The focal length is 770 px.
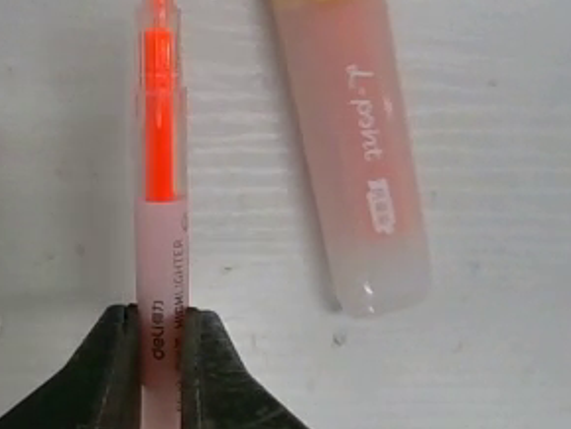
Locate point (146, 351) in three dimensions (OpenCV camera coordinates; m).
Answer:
(-0.025, 0.024, 0.134)

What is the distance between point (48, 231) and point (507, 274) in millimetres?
114

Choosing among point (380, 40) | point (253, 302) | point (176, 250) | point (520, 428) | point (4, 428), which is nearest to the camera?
point (4, 428)

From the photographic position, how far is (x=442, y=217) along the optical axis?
0.193 meters

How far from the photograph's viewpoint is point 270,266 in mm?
185

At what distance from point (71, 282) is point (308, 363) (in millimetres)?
62

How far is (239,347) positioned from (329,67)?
0.231 ft

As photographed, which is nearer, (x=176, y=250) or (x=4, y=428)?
(x=4, y=428)

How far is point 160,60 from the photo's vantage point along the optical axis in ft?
0.424

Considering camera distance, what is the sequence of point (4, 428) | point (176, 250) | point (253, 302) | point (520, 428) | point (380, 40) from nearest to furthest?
1. point (4, 428)
2. point (176, 250)
3. point (380, 40)
4. point (253, 302)
5. point (520, 428)

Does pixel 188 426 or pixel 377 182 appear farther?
pixel 377 182

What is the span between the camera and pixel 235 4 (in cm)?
16.9

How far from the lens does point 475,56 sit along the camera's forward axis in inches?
7.28

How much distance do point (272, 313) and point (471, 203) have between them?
0.182 ft

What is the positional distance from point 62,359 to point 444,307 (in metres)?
0.096

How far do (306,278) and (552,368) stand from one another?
7.4 cm

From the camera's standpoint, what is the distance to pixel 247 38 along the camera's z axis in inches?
6.75

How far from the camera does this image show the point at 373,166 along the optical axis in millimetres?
172

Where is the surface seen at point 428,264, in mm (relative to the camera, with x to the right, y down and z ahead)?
(33, 12, 185)

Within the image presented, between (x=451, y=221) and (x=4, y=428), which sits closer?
(x=4, y=428)

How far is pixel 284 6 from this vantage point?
0.537 ft

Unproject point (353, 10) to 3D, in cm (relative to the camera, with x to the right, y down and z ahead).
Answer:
(1.4, -4.2, 16.1)

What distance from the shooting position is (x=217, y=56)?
0.171 metres
